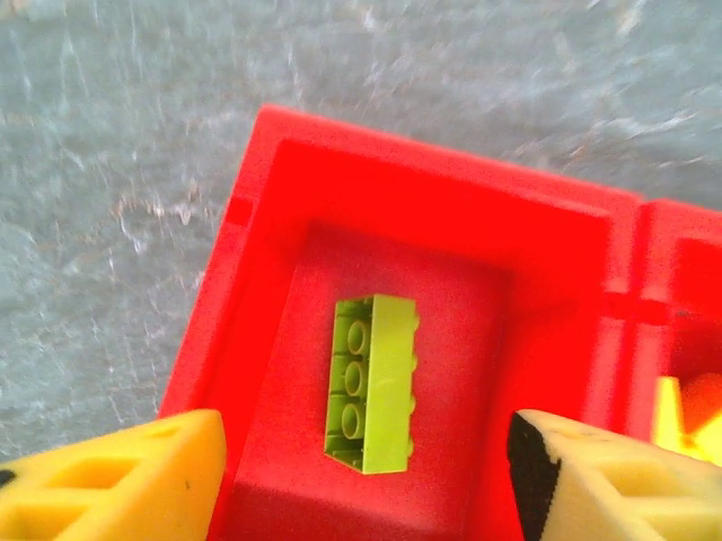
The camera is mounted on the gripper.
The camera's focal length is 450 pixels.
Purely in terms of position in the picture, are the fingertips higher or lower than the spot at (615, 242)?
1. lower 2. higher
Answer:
1
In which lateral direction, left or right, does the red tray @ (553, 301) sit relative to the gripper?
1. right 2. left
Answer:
1
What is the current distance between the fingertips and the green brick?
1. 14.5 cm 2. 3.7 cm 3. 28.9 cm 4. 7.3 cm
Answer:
4
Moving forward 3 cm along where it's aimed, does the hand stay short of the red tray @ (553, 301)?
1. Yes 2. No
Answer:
1
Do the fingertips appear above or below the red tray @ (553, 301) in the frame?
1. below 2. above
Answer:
1
